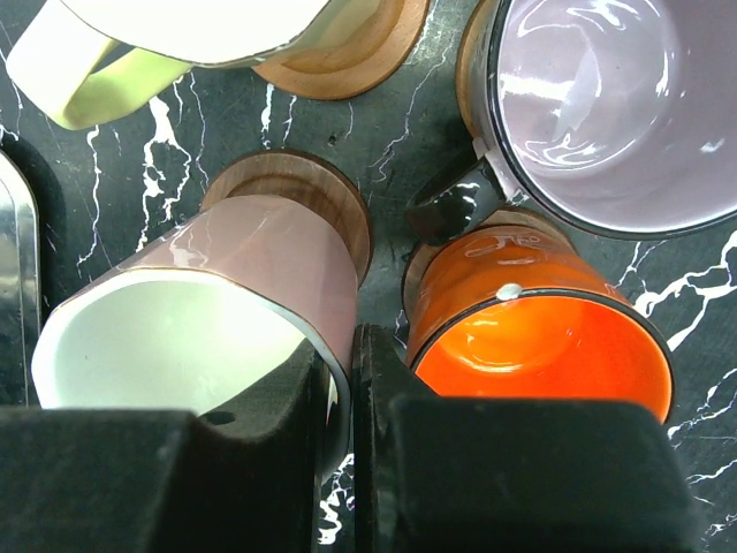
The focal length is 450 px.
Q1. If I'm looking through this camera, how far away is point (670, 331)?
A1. 23.4 cm

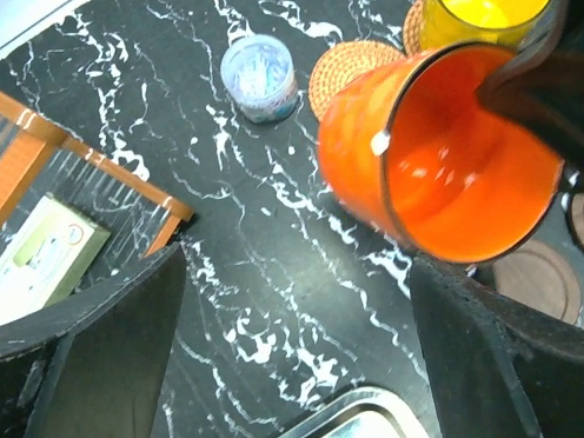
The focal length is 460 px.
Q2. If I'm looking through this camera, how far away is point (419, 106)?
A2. 22.0 cm

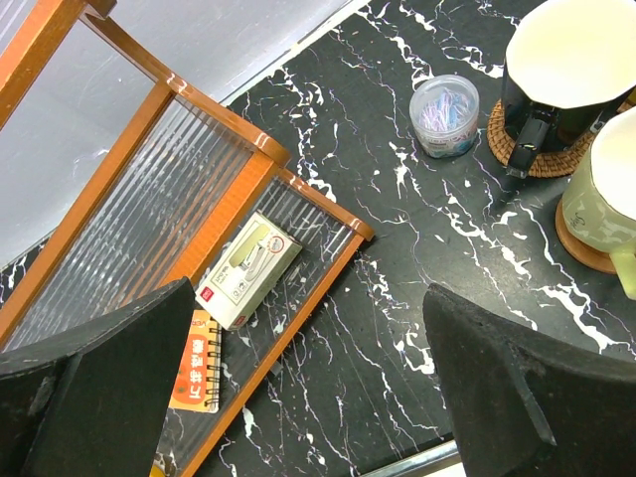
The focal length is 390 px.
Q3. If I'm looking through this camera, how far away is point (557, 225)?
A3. 33.3 cm

